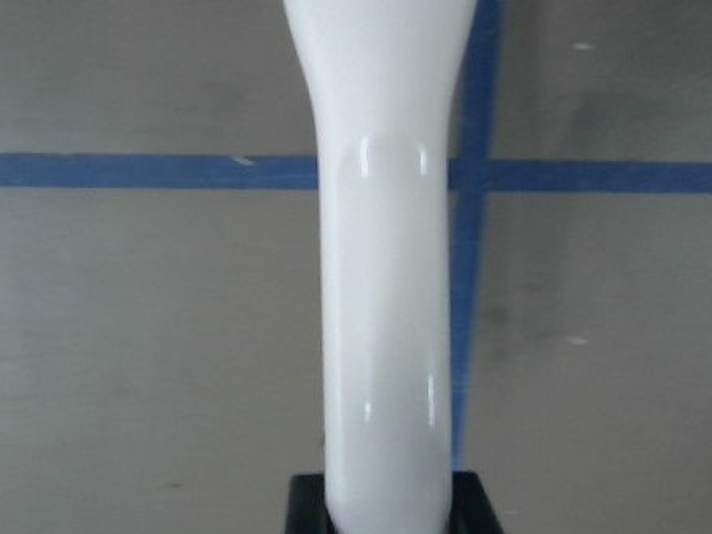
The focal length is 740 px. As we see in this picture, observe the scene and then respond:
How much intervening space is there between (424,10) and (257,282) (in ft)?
0.415

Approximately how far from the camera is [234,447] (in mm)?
248

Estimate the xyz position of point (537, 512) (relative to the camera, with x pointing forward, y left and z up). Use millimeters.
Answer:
(274, -66, -89)

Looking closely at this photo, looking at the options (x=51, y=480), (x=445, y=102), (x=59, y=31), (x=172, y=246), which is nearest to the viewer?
(x=445, y=102)

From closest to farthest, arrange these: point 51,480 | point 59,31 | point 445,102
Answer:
point 445,102 → point 59,31 → point 51,480

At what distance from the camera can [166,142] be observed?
0.208 metres

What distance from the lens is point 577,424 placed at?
0.860 ft

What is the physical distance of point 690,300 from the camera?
0.819 ft

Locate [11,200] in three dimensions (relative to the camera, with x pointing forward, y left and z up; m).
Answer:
(0.209, 0.099, 0.019)

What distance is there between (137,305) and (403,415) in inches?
4.86

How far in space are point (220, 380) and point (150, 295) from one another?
0.036 meters

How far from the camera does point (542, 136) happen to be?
0.222m

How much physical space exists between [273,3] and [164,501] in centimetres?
16.6

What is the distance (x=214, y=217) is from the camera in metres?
0.218

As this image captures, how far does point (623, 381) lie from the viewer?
0.847 feet

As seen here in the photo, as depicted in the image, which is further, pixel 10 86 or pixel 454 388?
pixel 454 388

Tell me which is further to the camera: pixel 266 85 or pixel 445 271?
pixel 266 85

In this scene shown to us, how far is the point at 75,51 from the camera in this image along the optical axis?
0.196 meters

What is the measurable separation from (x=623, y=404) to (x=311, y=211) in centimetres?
13.0

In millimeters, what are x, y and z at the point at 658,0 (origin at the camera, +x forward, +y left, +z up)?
(212, -86, 76)

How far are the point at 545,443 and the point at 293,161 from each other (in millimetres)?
135

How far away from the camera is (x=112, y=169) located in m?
0.209

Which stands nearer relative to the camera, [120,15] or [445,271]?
[445,271]
